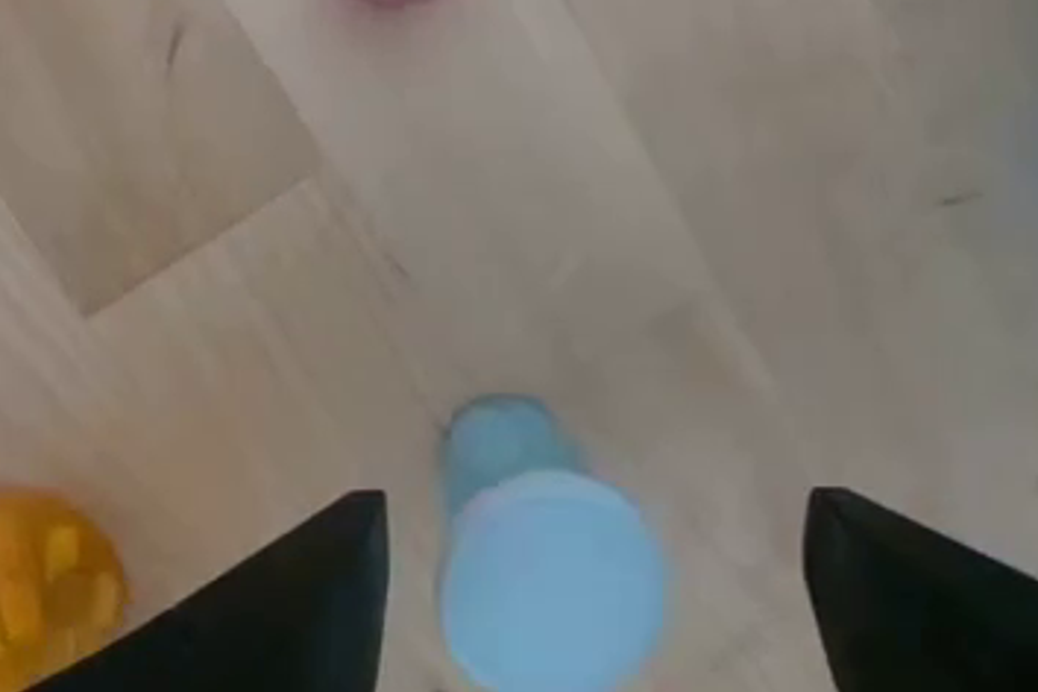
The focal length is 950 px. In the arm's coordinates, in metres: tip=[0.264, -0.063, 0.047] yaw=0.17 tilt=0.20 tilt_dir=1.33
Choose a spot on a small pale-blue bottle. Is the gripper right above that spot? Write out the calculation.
Small pale-blue bottle: pixel (546, 561)
Where the gripper would land: (595, 523)
Offset right in the image ≈ -0.007 m
Offset up in the image ≈ -0.003 m
Image right, in the arm's axes = (cos(yaw), sin(yaw)) = (cos(0.17), sin(0.17)) = (0.986, 0.169)
Image up, in the arm's axes = (-sin(yaw), cos(yaw)) = (-0.169, 0.986)
Move = offset right · image right + offset up · image up = -0.007 · (0.986, 0.169) + (-0.003) · (-0.169, 0.986) = (-0.006, -0.004) m
Goal = tip + move = (0.264, -0.063) + (-0.006, -0.004) = (0.258, -0.067) m
Length of the move = √((-0.006)² + (-0.004)²) = 0.007 m
Lined up (within 0.02 m)? 0.007 < 0.02, so yes
